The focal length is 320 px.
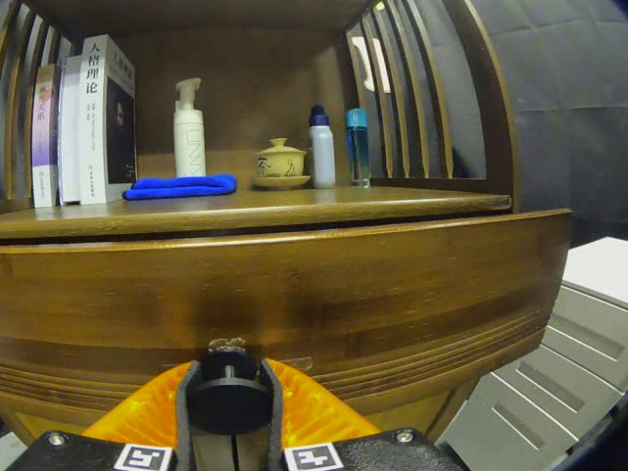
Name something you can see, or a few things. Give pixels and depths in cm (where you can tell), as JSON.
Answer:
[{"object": "countertop", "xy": [220, 212], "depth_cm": 18.9}, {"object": "round dark knob", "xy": [228, 399]}, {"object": "small lidded tea bowl", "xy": [279, 164], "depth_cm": 42.8}, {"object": "folded blue cloth", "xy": [182, 186], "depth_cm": 36.8}, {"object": "white pump bottle", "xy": [189, 130], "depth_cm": 39.4}]

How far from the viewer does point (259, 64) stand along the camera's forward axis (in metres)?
0.498

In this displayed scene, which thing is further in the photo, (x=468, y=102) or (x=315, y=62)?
(x=315, y=62)

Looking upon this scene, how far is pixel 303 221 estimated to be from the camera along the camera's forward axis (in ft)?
0.661

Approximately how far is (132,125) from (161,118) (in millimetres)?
56

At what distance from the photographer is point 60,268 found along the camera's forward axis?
0.117m

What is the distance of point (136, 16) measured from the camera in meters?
0.348

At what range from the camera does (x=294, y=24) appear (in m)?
0.483

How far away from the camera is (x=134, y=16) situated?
1.137ft

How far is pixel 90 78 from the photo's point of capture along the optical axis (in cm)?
27.9

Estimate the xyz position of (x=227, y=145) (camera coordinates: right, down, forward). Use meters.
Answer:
(-0.141, -0.178, 0.514)

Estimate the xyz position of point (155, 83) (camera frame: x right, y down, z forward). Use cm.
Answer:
(-25.8, -30.8, 44.9)

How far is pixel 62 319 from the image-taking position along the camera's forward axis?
12.1 centimetres

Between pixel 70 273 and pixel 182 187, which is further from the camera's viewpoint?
pixel 182 187

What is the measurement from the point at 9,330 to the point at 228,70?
55.0 centimetres

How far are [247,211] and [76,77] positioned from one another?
1.124 feet

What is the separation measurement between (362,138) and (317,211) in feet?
1.076

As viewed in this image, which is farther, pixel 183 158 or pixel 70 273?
pixel 183 158
